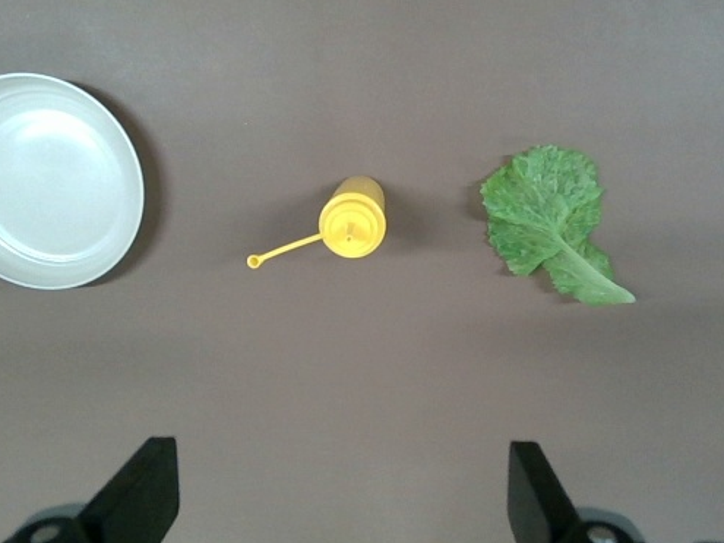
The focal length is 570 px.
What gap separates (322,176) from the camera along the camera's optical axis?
0.537m

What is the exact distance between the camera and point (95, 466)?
0.627 metres

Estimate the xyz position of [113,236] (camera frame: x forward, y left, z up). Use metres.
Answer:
(0.550, 0.238, 0.034)

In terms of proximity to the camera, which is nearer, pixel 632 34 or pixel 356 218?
pixel 356 218

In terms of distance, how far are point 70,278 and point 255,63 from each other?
0.272 m

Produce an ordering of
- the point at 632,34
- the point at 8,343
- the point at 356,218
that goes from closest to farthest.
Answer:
the point at 356,218
the point at 632,34
the point at 8,343

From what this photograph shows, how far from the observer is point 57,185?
545 millimetres

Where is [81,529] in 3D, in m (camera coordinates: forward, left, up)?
(0.116, 0.056, -0.051)

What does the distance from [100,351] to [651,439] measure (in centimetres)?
58.2

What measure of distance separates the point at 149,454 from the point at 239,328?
445 millimetres

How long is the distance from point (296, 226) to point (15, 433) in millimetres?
382

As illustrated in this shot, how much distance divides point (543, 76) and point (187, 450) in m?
0.521

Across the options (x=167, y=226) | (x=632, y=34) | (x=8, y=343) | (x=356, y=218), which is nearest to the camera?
(x=356, y=218)

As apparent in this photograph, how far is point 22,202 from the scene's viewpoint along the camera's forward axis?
55.0 centimetres

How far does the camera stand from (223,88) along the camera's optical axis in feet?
1.708

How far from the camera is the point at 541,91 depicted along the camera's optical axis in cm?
50.7

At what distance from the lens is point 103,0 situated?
0.507 metres

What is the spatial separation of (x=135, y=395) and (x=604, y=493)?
511 millimetres

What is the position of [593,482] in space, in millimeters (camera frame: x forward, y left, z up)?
(604, -248, -226)

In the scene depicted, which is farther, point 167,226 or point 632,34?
point 167,226

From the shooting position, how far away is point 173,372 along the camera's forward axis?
0.595m

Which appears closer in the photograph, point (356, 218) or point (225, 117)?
point (356, 218)

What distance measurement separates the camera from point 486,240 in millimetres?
545
